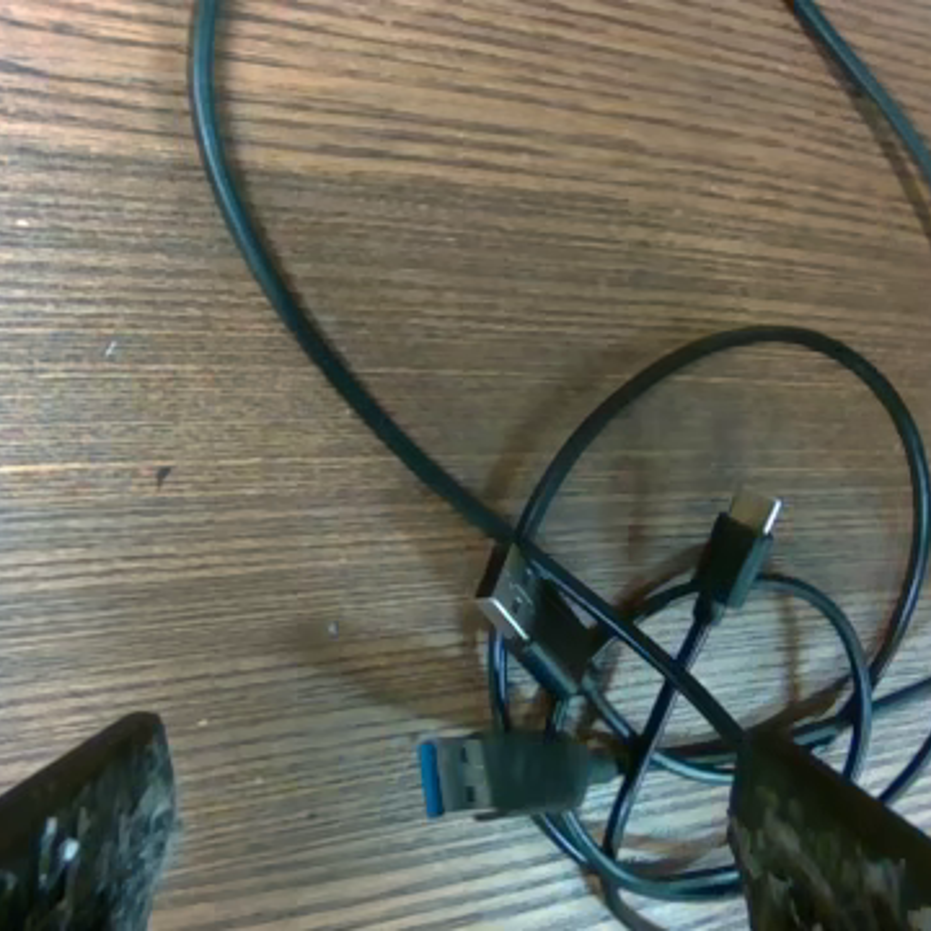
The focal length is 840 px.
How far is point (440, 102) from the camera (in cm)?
13.9
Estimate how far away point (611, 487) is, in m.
0.164
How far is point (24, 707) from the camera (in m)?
0.127
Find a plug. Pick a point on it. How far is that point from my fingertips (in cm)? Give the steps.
Where the fingertips would meet: at (457, 764), depth ≈ 9.5 cm
Plug: at (495, 774), depth ≈ 15.3 cm
Forward = object depth − fingertip depth = 15.3 − 9.5 = 5.8 cm
Right of the fingertips ≈ 0.6 cm
Down from the fingertips ≈ 2.2 cm
Straight-line distance = √(forward² + right² + down²) = √(5.8² + 0.6² + 2.2²) = 6.2 cm
